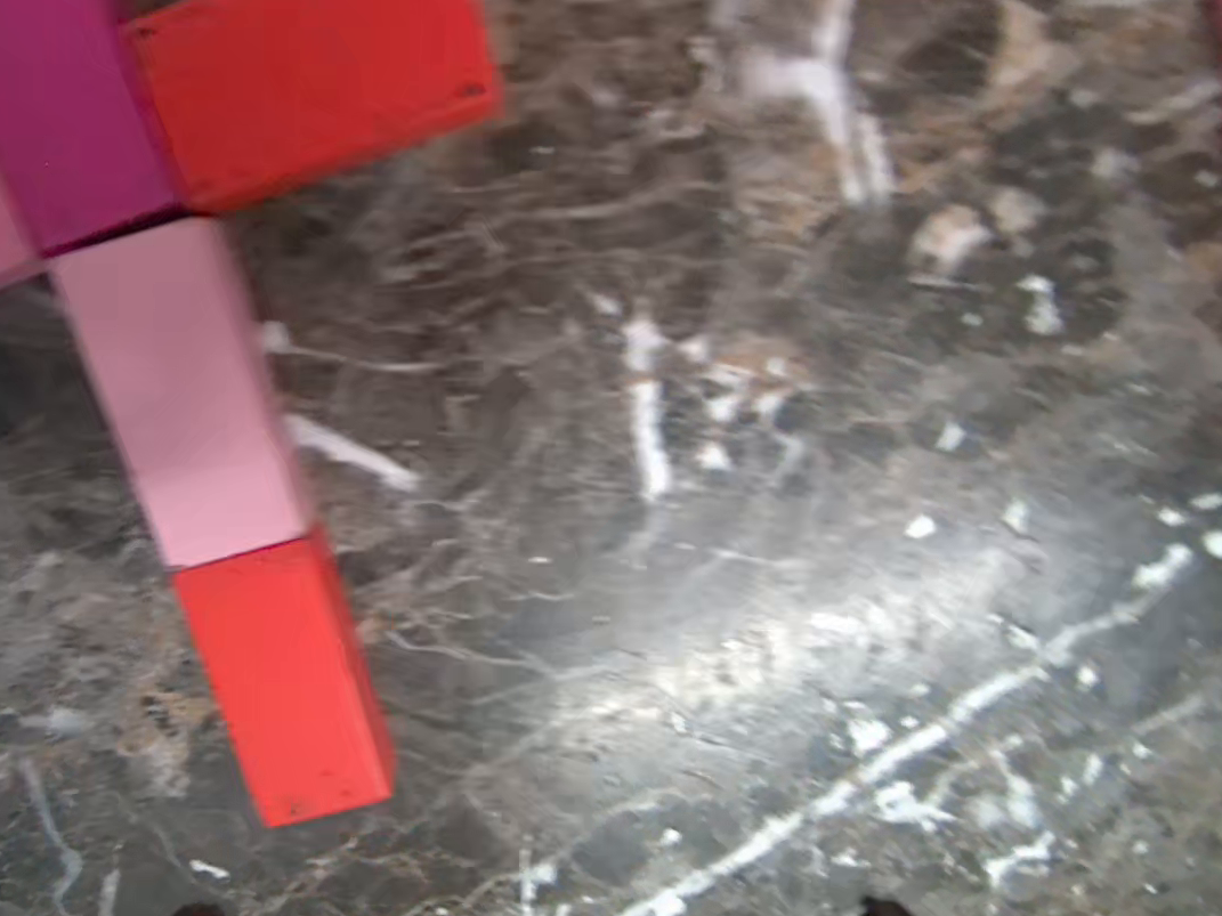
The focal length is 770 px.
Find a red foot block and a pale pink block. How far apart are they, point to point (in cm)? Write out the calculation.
Red foot block: pixel (262, 602), depth ≈ 16.1 cm
Pale pink block: pixel (148, 289), depth ≈ 14.6 cm
Difference in the image plane ≈ 6.0 cm
Depth difference = 16.1 − 14.6 = 1.5 cm
Straight-line distance = √(difference in the image plane² + depth difference²) = √(6.0² + 1.5²) = 6.2 cm
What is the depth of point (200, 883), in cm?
19.5
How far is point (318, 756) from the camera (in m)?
0.170
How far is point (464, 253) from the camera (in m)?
0.159
